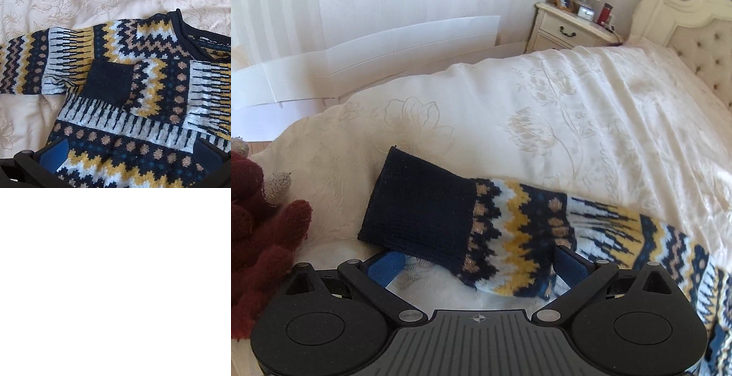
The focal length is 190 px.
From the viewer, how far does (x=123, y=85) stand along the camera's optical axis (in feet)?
0.841

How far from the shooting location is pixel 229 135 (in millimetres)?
184

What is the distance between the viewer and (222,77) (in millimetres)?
223

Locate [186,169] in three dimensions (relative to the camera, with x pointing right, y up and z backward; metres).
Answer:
(0.075, -0.081, -0.183)

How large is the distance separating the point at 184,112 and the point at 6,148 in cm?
25.6

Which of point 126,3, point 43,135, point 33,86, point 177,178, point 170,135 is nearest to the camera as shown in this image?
point 177,178

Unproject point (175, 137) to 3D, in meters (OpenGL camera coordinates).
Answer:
(0.066, -0.049, -0.203)

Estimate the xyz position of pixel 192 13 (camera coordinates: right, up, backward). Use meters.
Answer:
(0.135, 0.147, -0.303)

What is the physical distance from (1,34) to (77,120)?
0.990 feet

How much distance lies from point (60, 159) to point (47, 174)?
4.6cm

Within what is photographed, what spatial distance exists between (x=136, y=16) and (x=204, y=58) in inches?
5.53

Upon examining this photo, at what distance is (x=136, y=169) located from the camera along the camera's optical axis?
195mm

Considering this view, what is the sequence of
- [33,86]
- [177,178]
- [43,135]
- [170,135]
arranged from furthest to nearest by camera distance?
[33,86], [43,135], [170,135], [177,178]

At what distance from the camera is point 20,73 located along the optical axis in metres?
0.300

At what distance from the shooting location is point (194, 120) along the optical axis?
0.667 feet

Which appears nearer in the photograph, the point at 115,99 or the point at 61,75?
the point at 115,99

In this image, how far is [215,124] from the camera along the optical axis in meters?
0.195

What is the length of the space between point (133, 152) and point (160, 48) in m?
0.154

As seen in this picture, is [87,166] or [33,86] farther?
[33,86]

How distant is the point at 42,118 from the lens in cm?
26.1

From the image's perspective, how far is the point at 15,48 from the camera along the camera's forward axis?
0.324 m

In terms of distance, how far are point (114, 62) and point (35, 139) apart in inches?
6.20

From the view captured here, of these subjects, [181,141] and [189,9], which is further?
[189,9]
